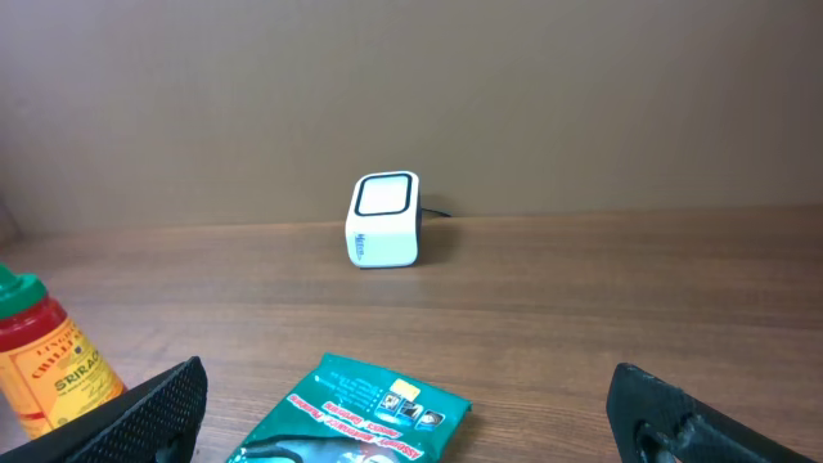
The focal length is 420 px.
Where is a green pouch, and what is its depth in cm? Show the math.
Pixel: (361, 416)
Edges: (274, 408), (470, 408)
Size in pixels = 470 − 274 = 196 px
True size ≈ 14.6 cm
Depth = focal length × true size / size in pixels = 420 × 14.6 / 196 = 31.3 cm
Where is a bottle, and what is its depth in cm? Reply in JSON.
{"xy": [58, 378], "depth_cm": 26.9}
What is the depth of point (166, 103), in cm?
66.6
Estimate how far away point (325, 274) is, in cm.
53.5
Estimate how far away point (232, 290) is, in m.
0.531
